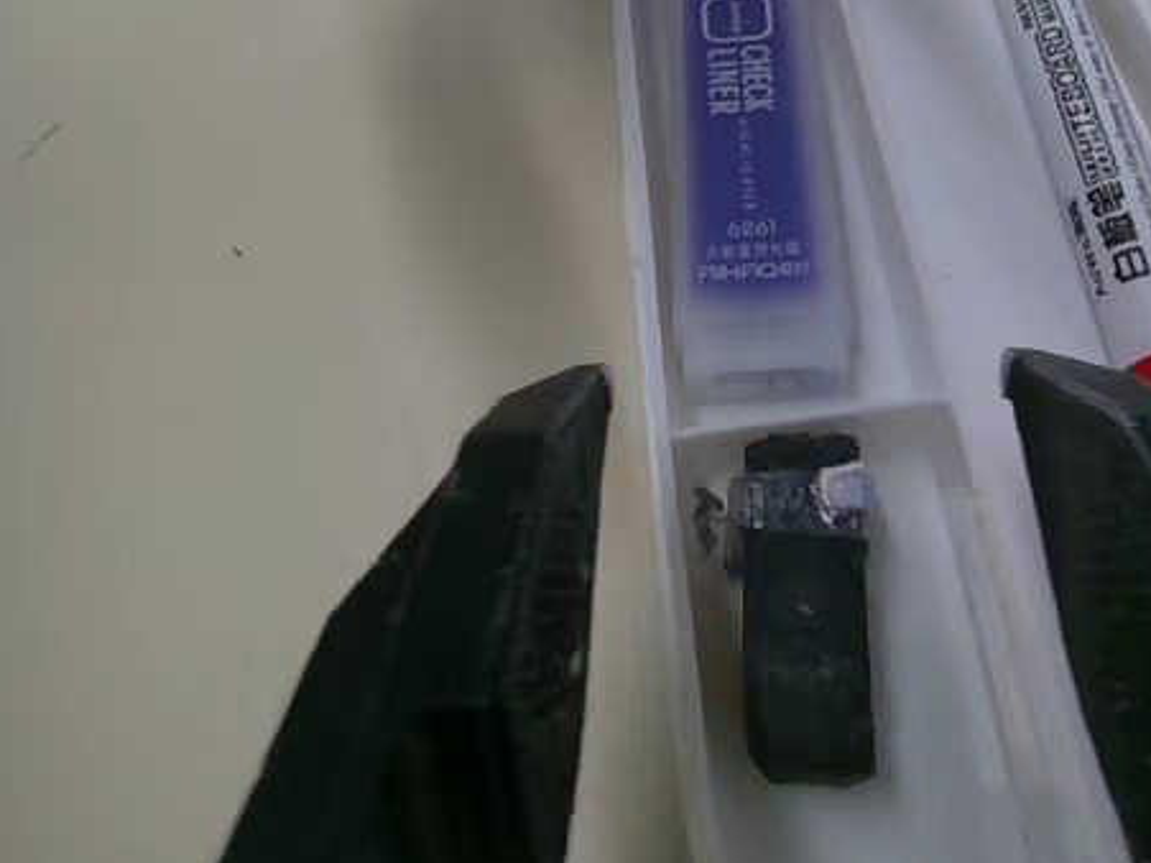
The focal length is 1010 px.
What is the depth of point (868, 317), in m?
0.152
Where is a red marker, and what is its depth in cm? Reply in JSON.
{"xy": [1098, 202], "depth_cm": 14.7}
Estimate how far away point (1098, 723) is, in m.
0.082
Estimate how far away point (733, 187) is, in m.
0.147
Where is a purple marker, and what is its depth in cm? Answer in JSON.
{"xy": [749, 177], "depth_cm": 14.8}
